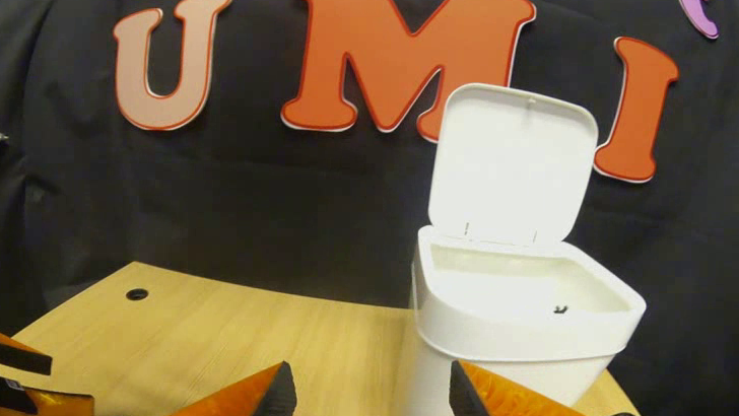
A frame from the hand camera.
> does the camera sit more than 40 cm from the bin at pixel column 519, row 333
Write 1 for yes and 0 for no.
0
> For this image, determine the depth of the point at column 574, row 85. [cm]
It's 41.8 cm away.
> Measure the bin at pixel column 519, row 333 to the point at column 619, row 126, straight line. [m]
roughly 0.483 m
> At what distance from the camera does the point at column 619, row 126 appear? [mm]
Close to 428 mm.
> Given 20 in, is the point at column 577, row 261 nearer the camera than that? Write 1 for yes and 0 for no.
1
